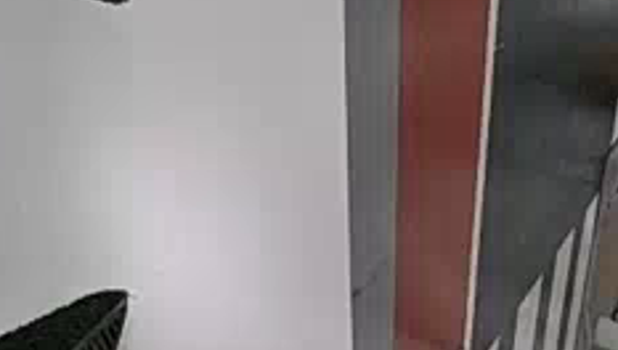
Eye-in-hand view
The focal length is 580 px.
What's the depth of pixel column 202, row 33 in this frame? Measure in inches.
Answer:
About 14.3 inches from the camera.
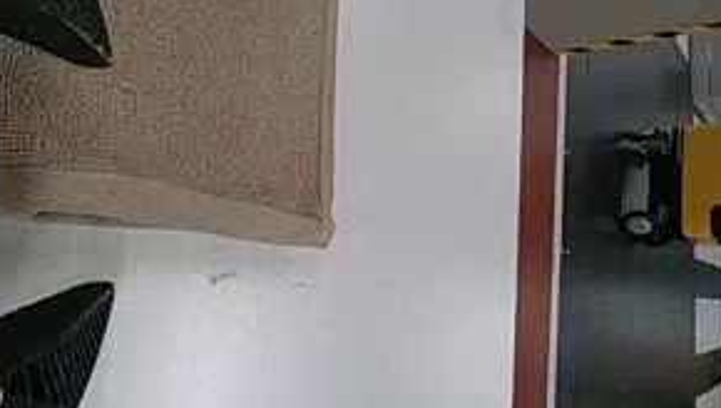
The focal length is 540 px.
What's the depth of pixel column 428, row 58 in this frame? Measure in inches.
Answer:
About 15.5 inches from the camera.
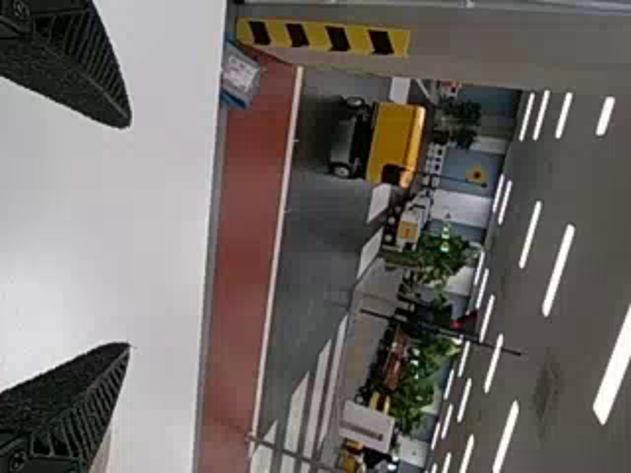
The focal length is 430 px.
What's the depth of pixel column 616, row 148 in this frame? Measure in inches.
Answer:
About 190.9 inches from the camera.
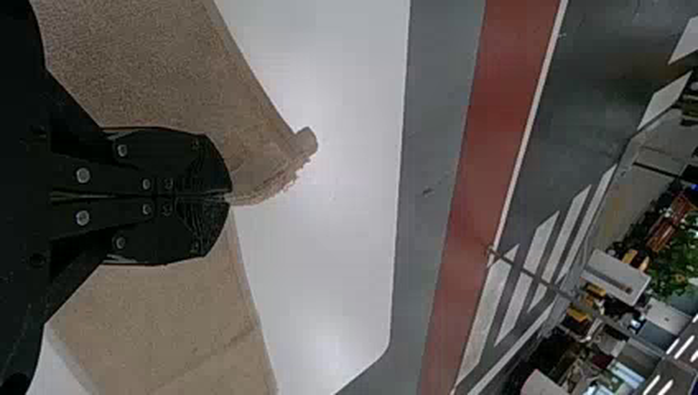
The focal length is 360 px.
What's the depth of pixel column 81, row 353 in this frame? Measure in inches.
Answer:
About 13.0 inches from the camera.
